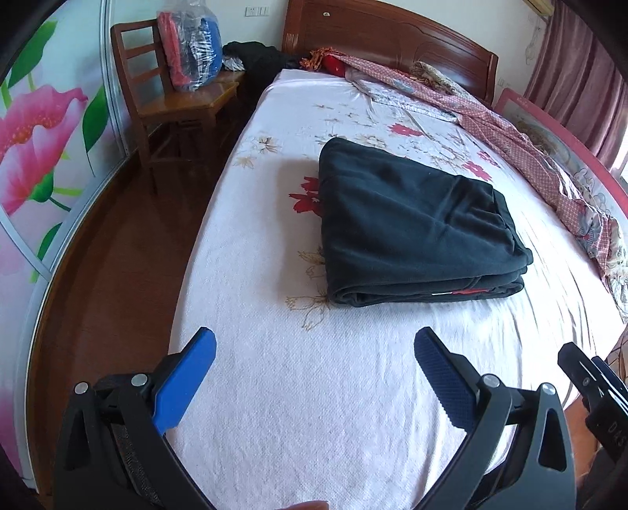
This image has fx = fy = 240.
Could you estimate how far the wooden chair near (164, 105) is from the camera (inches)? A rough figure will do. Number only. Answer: 25
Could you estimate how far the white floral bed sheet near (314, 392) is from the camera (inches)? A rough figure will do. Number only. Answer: 7
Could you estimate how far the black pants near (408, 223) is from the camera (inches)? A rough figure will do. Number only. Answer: 9
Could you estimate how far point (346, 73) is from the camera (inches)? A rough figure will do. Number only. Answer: 38
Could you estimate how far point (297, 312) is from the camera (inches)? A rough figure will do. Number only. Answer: 8
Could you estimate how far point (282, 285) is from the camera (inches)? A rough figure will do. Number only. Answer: 9
